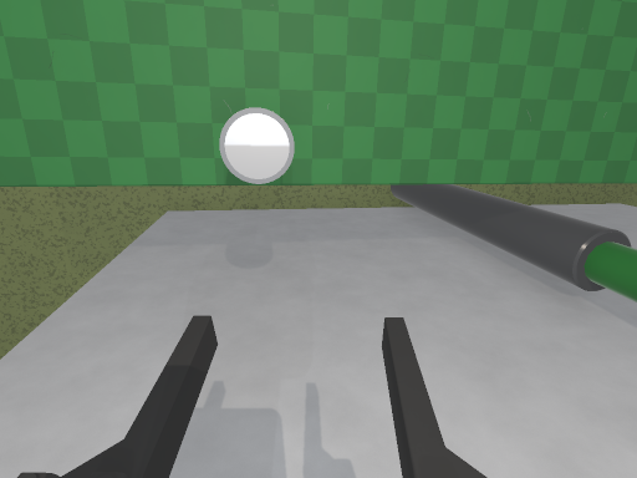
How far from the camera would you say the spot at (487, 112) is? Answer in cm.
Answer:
40.2
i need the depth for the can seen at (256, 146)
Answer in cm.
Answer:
24.4
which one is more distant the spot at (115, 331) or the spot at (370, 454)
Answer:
spot at (115, 331)
